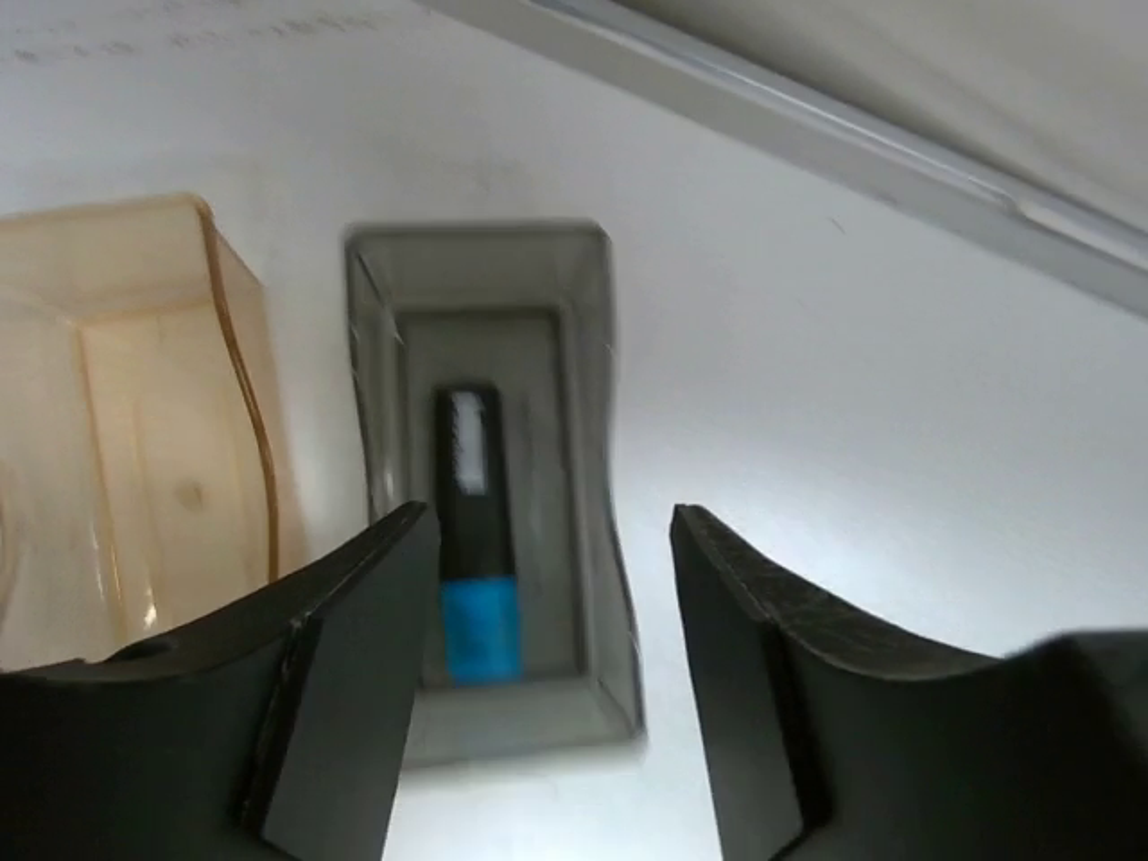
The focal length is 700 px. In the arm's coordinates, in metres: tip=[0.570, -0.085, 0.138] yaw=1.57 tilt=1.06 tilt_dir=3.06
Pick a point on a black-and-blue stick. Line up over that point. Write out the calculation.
Black-and-blue stick: pixel (476, 539)
Where the gripper would land: (519, 535)
Gap right in the picture ~ -0.016 m
Gap up in the picture ~ -0.002 m
Picture right, in the arm's axes = (cos(yaw), sin(yaw)) = (cos(1.57), sin(1.57)) = (0.001, 1.000)
Picture up, in the arm's axes = (-sin(yaw), cos(yaw)) = (-1.000, 0.001)
Move = gap right * picture right + gap up * picture up = -0.016 * (0.001, 1.000) + (-0.002) * (-1.000, 0.001) = (0.002, -0.016) m
Goal = tip + move = (0.570, -0.085) + (0.002, -0.016) = (0.572, -0.101) m
Distance to move = sqrt(0.002**2 + (-0.016)**2) = 0.016 m
Already lined up (within 0.02 m)? 0.016 < 0.02, so yes
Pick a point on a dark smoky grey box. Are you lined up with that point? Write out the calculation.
Dark smoky grey box: pixel (601, 415)
Where the gripper would land: (519, 535)
Gap right in the picture ~ 0.032 m
Gap up in the picture ~ 0.046 m
Picture right, in the arm's axes = (cos(yaw), sin(yaw)) = (cos(1.57), sin(1.57)) = (0.001, 1.000)
Picture up, in the arm's axes = (-sin(yaw), cos(yaw)) = (-1.000, 0.001)
Move = gap right * picture right + gap up * picture up = 0.032 * (0.001, 1.000) + 0.046 * (-1.000, 0.001) = (-0.046, 0.032) m
Goal = tip + move = (0.570, -0.085) + (-0.046, 0.032) = (0.524, -0.053) m
Distance to move = sqrt((-0.046)**2 + 0.032**2) = 0.056 m
Lined up (within 0.02 m)? 0.056 >= 0.02, so no
